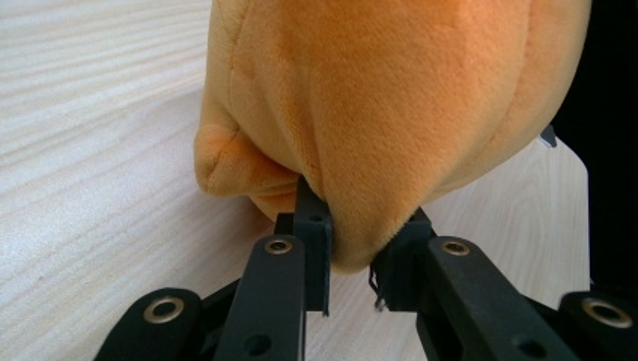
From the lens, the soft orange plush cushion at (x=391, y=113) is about 66 mm away.
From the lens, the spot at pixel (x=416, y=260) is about 78 mm away.
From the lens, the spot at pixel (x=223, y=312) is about 66 mm away.
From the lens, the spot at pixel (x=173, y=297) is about 61 mm away.
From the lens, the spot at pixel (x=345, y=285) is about 152 mm away.
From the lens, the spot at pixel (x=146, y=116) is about 156 mm away.
